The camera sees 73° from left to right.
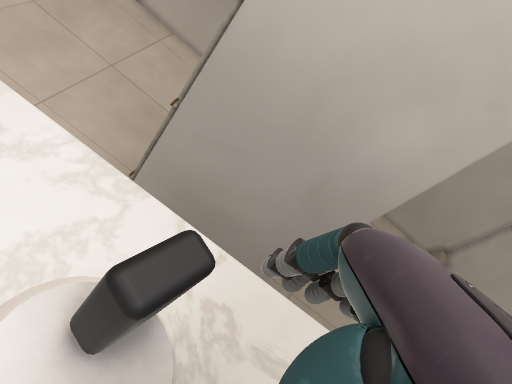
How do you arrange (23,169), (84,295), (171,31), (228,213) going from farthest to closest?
1. (171,31)
2. (228,213)
3. (23,169)
4. (84,295)

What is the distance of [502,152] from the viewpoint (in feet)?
5.697

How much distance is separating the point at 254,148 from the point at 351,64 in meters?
0.249

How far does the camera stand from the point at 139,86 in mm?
1559

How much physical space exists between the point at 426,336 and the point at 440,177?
605 millimetres

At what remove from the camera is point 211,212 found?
0.866 meters

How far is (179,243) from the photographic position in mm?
94

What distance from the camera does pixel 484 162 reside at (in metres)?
1.796

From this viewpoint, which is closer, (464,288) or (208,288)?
(464,288)

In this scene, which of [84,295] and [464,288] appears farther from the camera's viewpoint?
[84,295]

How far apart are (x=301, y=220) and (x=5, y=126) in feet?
1.918

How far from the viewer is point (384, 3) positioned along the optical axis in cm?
47.9

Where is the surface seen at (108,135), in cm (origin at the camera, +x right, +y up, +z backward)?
(-57.0, 21.8, -132.5)

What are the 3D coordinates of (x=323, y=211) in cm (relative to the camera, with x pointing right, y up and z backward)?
(14.6, -4.2, -74.3)

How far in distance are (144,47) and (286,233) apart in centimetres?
137.4

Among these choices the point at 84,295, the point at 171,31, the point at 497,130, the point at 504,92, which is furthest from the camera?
the point at 171,31

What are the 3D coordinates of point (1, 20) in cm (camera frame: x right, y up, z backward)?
(-97.7, 65.8, -131.6)

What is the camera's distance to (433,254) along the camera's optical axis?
222.3cm

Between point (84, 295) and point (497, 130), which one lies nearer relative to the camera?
point (84, 295)

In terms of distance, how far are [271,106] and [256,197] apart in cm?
22.9

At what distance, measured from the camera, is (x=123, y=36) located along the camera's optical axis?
5.489ft

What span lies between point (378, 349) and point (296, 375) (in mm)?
25

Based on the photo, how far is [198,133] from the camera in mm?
726
